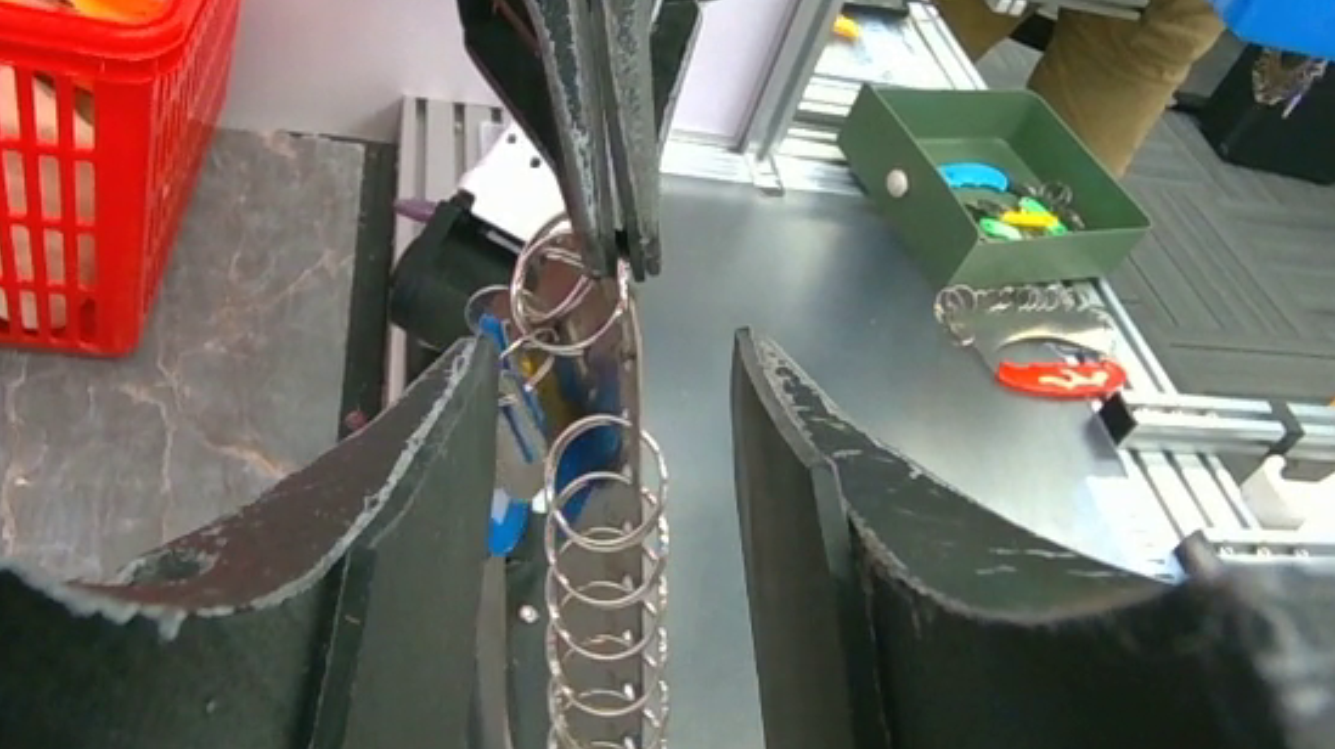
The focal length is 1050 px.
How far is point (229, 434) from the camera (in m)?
0.570
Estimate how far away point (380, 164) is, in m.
0.771
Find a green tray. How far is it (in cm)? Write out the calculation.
Pixel: (956, 122)
Edges: (898, 88), (1068, 278)
Apparent span = sqrt((1068 - 898)**2 + (278 - 88)**2) = 255 px
Real span ~ 21.2 cm
Distance = focal length * real span / apparent span = 1050 * 21.2 / 255 = 87.3 cm
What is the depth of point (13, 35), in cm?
40.9
